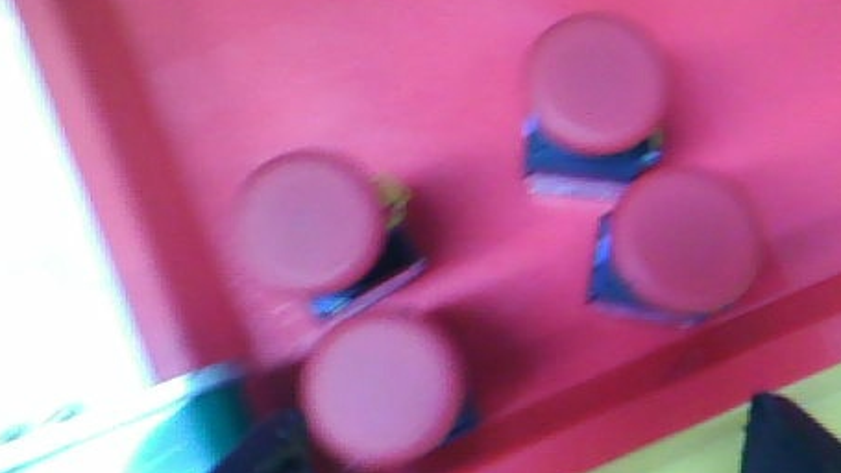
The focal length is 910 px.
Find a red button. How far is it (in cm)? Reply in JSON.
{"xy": [385, 375], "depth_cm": 21.9}
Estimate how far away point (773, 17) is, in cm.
32.1
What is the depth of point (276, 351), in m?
0.295
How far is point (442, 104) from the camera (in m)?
0.312
